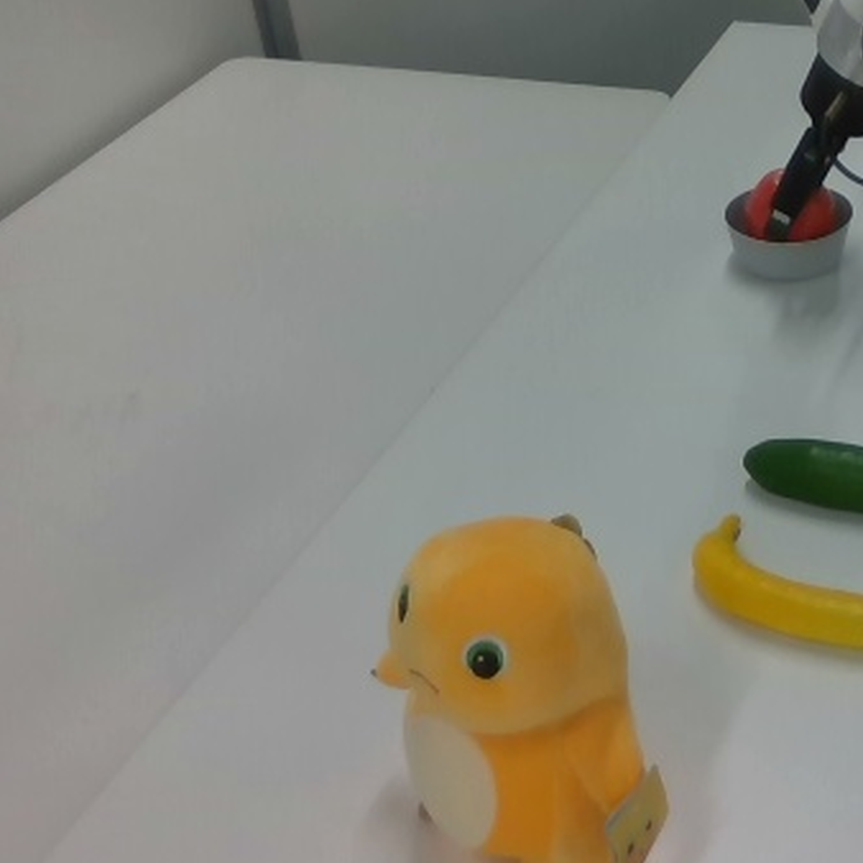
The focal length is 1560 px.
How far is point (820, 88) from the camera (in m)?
1.281
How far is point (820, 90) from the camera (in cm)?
128.2
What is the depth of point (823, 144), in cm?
130.9
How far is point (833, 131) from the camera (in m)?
1.297
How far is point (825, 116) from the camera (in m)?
1.291
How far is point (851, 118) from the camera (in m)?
1.286
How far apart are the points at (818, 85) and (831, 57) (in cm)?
3.4
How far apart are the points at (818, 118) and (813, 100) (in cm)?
1.5
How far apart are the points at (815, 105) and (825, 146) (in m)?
0.036
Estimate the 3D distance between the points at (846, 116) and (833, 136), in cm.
2.3
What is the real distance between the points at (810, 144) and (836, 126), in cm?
2.8
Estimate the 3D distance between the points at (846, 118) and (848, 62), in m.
0.055
